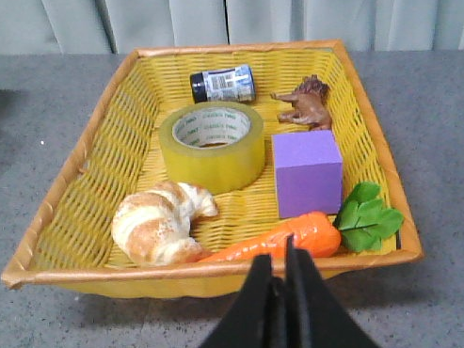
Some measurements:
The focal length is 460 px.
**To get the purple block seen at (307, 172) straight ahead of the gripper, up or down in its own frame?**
down

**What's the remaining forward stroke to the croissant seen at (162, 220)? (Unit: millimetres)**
236

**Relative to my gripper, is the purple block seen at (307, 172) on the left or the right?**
right

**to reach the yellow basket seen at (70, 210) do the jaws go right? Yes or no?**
no

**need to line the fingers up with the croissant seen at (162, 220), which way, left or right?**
left

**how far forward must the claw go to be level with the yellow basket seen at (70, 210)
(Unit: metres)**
0.257

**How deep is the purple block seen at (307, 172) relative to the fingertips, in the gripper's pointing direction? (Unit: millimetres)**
284

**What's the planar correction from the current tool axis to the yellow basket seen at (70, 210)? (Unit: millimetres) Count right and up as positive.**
-178, -107

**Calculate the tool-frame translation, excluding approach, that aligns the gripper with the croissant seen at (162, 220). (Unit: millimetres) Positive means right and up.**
-95, -105

